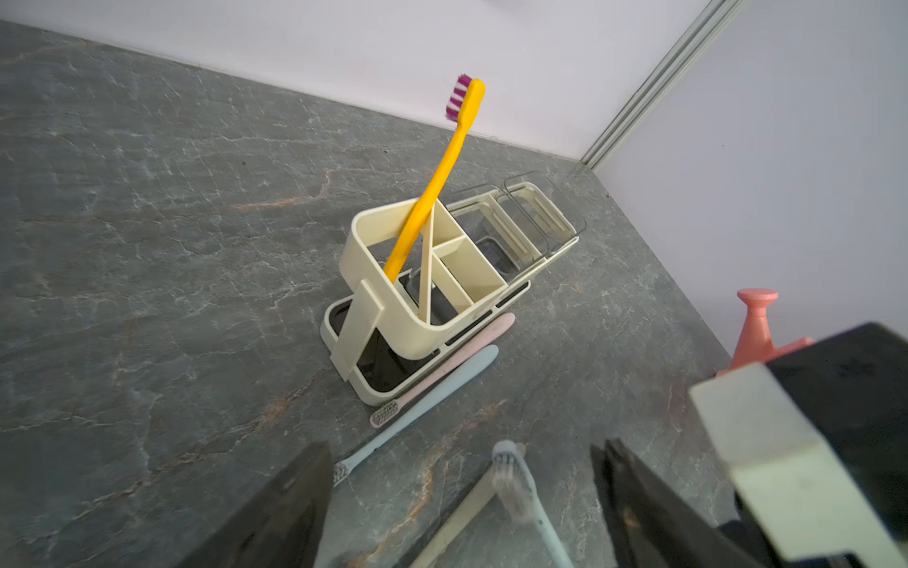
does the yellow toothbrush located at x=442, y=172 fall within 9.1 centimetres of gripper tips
No.
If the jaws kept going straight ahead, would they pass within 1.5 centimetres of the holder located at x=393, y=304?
No.
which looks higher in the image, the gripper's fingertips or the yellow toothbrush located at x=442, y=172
The yellow toothbrush located at x=442, y=172.
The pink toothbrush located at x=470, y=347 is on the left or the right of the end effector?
right
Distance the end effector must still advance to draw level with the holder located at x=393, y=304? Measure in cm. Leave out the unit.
7.9
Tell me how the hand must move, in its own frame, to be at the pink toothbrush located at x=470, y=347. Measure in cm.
1.2 right, 10.3 down, 18.2 forward
